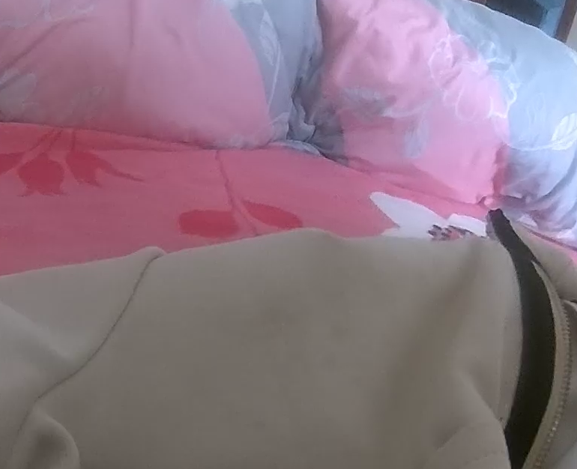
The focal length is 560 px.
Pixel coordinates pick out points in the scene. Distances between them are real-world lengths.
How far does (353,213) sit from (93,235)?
257mm

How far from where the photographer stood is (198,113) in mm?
519

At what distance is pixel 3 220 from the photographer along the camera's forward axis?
29.9cm

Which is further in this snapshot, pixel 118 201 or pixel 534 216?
pixel 534 216

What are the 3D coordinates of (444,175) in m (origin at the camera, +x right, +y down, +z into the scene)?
(0.187, -0.076, 0.656)

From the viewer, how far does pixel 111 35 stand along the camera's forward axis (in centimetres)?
45.3

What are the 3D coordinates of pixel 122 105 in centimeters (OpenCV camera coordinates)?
(-14.2, -11.9, 47.3)

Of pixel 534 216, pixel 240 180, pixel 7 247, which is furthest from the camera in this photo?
pixel 534 216

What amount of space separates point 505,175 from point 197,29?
40.3cm

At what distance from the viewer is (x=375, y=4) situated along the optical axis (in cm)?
57.4

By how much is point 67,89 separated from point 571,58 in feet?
1.953

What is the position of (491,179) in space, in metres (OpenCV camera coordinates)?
(0.254, -0.078, 0.674)

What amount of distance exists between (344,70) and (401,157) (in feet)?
0.395

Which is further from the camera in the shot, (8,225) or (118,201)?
(118,201)

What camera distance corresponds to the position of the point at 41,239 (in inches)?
11.48

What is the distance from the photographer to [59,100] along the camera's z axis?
452 millimetres

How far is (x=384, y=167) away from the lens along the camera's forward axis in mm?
650

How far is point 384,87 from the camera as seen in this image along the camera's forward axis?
0.592 meters

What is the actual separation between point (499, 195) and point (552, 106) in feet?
0.486

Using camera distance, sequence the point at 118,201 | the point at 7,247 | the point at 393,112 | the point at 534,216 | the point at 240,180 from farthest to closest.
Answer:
the point at 534,216 > the point at 393,112 > the point at 240,180 > the point at 118,201 > the point at 7,247

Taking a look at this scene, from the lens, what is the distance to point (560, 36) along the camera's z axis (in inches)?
83.80

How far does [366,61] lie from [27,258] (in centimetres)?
43.0

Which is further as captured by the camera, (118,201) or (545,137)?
(545,137)
